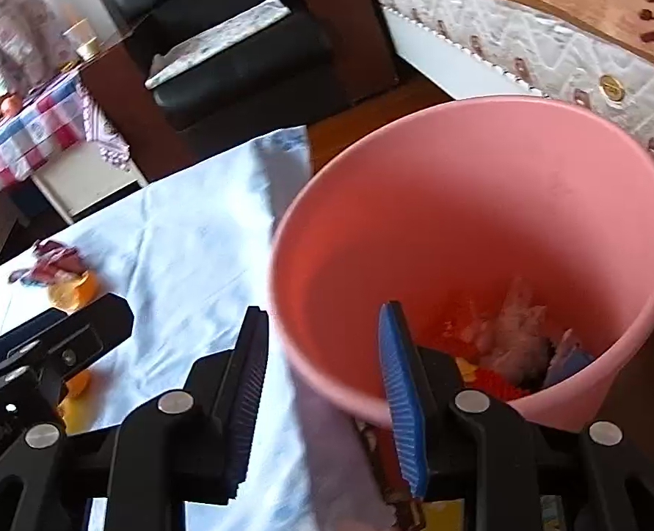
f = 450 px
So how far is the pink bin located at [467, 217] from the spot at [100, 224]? 366 mm
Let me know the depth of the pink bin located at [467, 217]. 340 mm
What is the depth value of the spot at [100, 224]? 441 mm
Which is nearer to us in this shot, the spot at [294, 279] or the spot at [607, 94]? The spot at [294, 279]
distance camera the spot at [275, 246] 264 mm
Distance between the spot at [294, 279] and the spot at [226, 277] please 78 mm
